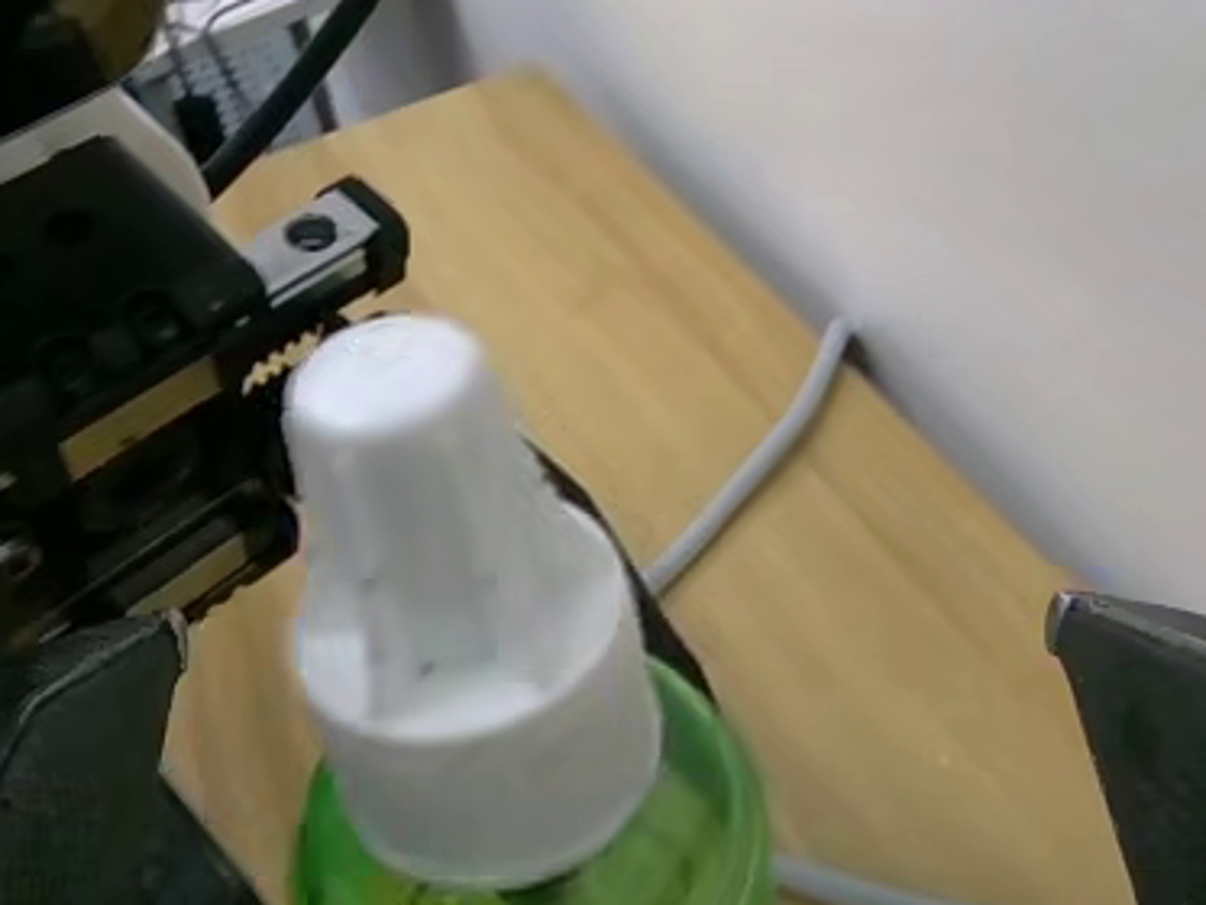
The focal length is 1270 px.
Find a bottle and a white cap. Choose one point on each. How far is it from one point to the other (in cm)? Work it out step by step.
Bottle: at (531, 877), depth ≈ 11.2 cm
White cap: at (473, 673), depth ≈ 10.1 cm
Gap in the image plane ≈ 2.0 cm
Depth gap = 11.2 − 10.1 = 1.1 cm
Total distance = √(gap in the image plane² + depth gap²) = √(2.0² + 1.1²) = 2.3 cm
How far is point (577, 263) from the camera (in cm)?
49.2
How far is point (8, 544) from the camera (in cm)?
12.9
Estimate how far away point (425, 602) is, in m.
0.099
